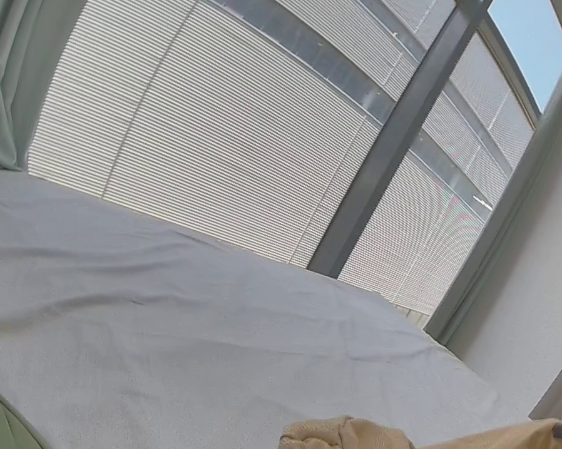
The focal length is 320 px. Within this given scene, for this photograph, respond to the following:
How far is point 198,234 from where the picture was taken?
1.132 meters

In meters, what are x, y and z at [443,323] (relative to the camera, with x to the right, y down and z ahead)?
(1.035, 0.617, 1.834)

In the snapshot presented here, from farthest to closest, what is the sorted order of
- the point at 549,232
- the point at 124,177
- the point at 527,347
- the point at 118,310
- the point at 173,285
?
the point at 549,232 → the point at 527,347 → the point at 124,177 → the point at 173,285 → the point at 118,310

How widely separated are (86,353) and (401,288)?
1.736m

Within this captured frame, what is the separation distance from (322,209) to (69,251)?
1.147m

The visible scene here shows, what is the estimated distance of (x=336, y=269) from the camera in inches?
59.94

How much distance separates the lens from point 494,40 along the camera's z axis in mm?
1488

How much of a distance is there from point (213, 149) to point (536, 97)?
83.50 inches

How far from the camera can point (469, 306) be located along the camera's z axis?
6.060 ft

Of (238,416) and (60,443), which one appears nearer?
(60,443)

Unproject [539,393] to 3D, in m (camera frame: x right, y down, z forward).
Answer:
(1.482, 0.932, 1.318)

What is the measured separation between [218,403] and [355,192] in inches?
51.36

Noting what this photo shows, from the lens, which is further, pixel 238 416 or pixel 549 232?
pixel 549 232

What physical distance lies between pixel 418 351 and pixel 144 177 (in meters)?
1.146

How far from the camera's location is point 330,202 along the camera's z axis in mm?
1557

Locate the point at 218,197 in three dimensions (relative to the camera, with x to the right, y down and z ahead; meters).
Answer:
(-0.251, -0.108, 1.317)

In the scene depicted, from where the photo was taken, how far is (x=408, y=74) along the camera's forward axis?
1517mm

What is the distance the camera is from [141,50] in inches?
40.39

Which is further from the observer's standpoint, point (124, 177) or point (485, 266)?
point (485, 266)

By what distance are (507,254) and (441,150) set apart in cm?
87.8

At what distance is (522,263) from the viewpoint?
1.704 meters

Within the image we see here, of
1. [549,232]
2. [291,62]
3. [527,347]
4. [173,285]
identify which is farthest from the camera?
[549,232]

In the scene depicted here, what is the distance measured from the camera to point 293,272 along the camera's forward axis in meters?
1.254
